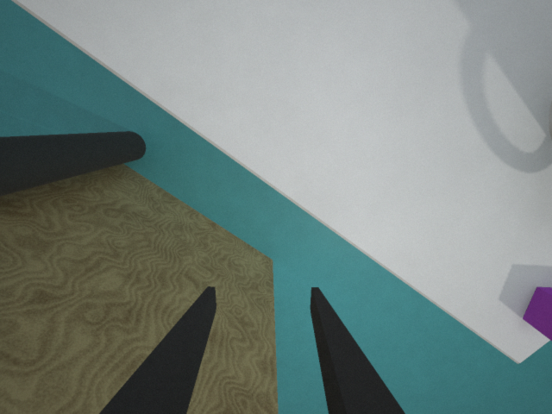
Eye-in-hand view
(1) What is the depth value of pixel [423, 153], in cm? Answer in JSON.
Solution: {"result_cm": 15.8}
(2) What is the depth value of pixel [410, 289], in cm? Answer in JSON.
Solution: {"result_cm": 100.6}
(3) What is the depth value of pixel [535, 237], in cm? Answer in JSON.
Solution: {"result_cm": 17.9}
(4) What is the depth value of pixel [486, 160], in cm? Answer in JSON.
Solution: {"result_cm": 16.1}
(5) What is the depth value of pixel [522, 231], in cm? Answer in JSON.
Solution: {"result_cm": 17.7}
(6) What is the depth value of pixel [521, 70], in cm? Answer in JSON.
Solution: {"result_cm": 14.5}
